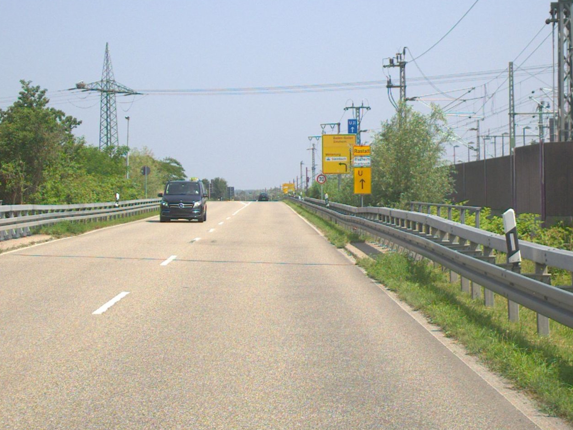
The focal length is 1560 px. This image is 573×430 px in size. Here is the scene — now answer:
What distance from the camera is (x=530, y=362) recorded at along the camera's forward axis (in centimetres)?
1268

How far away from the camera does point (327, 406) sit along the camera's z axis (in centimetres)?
1108

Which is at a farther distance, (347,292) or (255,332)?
(347,292)

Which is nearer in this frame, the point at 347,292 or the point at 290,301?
the point at 290,301

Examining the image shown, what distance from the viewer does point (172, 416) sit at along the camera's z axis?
10617 millimetres

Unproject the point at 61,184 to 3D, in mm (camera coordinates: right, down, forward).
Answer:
(-7877, -1045, 54644)

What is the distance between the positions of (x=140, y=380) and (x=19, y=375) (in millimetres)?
1028

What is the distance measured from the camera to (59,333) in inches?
645

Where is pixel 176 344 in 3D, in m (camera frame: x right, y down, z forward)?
(-1.09, 1.28, 15.47)

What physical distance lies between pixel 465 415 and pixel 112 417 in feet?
7.89

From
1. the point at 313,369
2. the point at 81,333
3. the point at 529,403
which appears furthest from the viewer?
the point at 81,333

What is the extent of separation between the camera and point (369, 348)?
15.2 metres

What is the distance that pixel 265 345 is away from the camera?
15459mm

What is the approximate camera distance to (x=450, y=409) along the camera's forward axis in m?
11.1

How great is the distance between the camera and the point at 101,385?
12295 mm

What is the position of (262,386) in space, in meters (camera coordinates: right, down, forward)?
(-0.19, 1.34, 12.26)

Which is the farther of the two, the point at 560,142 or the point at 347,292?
the point at 560,142

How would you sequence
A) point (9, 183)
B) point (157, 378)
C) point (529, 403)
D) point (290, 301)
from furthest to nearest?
point (9, 183) → point (290, 301) → point (157, 378) → point (529, 403)

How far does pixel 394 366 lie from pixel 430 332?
336cm

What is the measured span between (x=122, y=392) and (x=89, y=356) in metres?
2.60

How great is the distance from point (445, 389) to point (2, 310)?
27.7ft

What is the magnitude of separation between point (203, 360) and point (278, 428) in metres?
3.91

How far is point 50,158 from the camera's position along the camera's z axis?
53400 mm
